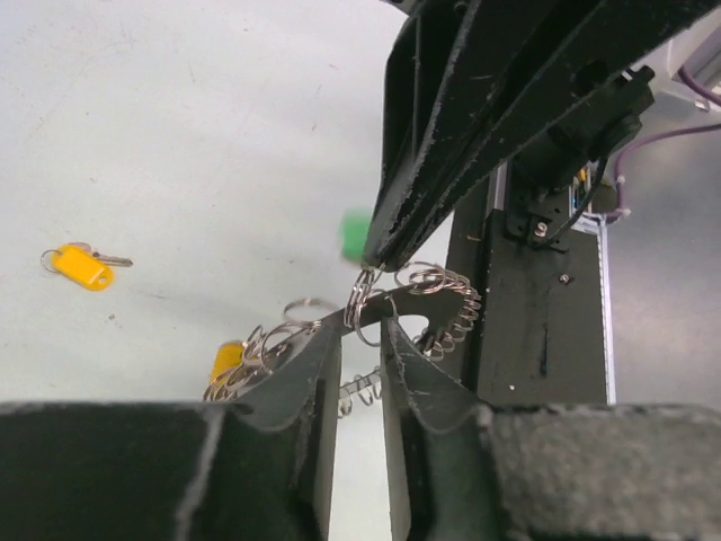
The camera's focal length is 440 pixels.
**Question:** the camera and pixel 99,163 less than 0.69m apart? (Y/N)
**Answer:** Y

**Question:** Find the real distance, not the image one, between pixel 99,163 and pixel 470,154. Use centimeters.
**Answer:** The distance is about 38.4cm.

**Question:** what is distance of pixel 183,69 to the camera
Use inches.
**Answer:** The depth is 18.4in.

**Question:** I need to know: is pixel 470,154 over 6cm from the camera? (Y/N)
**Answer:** Y

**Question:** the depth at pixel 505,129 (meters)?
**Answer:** Around 0.117m.

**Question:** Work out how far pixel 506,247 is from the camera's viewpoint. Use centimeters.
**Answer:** That's 43.1cm.

